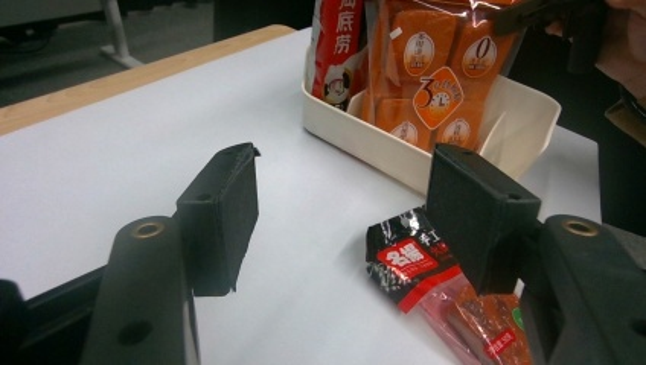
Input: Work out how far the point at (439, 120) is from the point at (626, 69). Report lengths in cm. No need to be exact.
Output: ~20 cm.
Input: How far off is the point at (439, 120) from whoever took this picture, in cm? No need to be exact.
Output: ~34 cm.
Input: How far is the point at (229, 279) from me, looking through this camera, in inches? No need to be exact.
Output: ~3 in.
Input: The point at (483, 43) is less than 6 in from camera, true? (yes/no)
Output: No.
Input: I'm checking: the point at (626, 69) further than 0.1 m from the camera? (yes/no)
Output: Yes.
